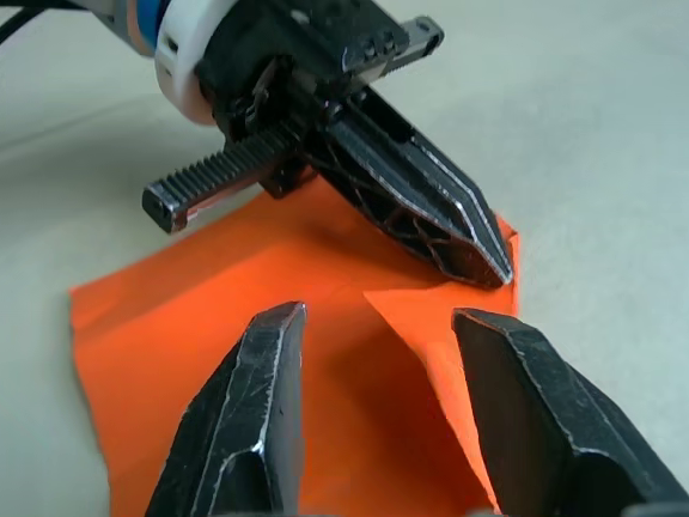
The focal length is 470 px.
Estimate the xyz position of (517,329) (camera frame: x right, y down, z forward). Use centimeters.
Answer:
(3.0, 1.2, 8.1)

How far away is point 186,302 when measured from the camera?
0.525 ft

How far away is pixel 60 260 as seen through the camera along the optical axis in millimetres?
198

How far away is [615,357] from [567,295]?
0.98 inches

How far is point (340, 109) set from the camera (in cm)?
14.3

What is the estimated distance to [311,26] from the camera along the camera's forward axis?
0.132 m

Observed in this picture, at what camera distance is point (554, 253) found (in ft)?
0.556

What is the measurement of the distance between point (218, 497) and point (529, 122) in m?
0.214

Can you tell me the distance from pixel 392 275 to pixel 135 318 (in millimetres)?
91

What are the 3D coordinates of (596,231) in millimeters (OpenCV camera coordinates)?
(94, -10, 173)

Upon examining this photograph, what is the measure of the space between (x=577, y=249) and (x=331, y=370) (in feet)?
0.332

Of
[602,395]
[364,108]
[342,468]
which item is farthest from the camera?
[364,108]

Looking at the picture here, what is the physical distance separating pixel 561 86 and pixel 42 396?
262 mm

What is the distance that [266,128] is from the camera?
0.512 feet

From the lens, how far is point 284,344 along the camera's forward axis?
0.078 meters

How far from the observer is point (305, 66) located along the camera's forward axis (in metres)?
0.133

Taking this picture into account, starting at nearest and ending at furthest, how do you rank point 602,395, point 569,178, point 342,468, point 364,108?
point 602,395 < point 342,468 < point 364,108 < point 569,178

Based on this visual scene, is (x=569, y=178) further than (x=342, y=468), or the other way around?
(x=569, y=178)

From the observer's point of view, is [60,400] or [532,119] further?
[532,119]

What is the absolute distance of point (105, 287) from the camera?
18.1 centimetres

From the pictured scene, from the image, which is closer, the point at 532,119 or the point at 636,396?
the point at 636,396

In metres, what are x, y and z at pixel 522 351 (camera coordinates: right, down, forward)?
(0.028, 0.015, 0.074)

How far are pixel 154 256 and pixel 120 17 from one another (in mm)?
86
